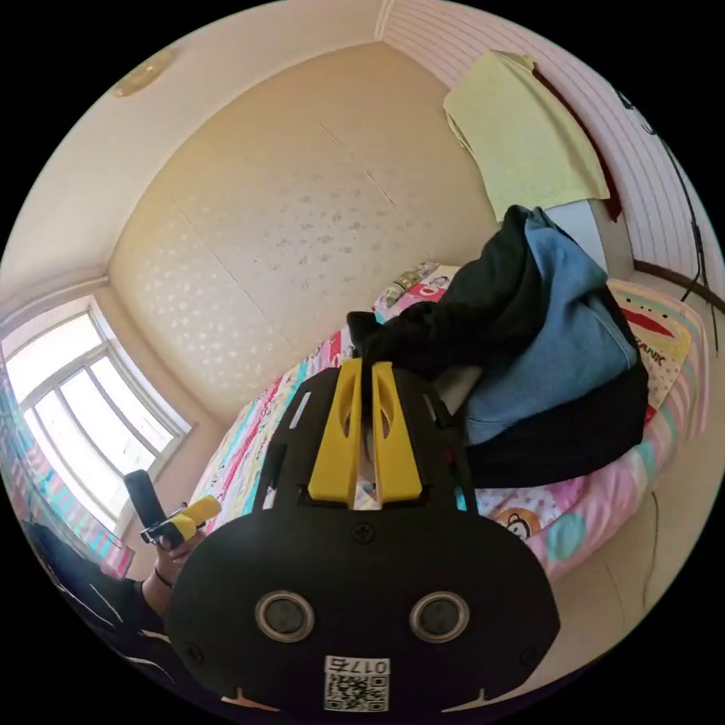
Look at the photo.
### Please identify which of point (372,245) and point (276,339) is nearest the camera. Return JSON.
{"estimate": "point (372,245)"}

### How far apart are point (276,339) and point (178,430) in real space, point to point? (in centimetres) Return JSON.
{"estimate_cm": 156}

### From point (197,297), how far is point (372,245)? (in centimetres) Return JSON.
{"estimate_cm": 160}

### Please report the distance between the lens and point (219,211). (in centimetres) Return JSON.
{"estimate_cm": 118}

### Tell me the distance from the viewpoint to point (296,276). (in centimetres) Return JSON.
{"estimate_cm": 151}

